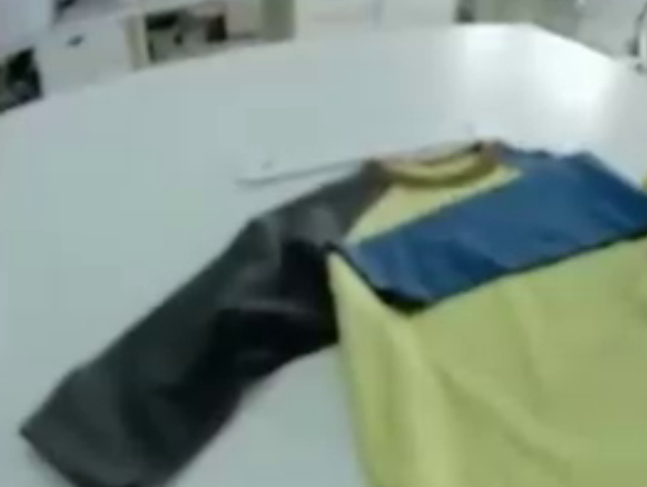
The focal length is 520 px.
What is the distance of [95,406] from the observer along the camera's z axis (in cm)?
28.2

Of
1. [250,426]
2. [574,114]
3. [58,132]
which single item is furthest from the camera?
[58,132]

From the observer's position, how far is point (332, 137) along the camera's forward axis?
58.0 centimetres

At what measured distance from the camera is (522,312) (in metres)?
0.317

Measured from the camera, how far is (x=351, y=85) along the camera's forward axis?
28.98 inches

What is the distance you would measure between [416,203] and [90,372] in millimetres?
287

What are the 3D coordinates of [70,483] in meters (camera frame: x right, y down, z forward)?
(-0.150, 0.124, 0.247)

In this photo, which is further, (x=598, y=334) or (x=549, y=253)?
(x=549, y=253)

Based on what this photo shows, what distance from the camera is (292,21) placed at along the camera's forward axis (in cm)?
223.6

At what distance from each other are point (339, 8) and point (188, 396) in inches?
87.64

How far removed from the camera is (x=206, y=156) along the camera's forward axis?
1.862ft

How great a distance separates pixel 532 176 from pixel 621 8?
2324 millimetres

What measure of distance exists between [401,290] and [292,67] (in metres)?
0.603

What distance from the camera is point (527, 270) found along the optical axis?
350 millimetres

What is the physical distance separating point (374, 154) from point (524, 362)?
30.2 centimetres

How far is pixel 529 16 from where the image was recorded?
2.776 metres

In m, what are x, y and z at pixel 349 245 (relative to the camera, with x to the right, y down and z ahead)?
(0.019, 0.002, 0.393)

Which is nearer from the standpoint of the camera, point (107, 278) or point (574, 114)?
point (107, 278)

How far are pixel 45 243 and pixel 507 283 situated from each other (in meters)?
0.419

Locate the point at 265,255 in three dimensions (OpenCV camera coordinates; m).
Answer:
(-0.043, 0.008, 0.387)

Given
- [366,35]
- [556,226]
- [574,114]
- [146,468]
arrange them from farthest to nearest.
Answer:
[366,35]
[574,114]
[556,226]
[146,468]

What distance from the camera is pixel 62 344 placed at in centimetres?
34.0

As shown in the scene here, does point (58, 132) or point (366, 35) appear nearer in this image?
point (58, 132)
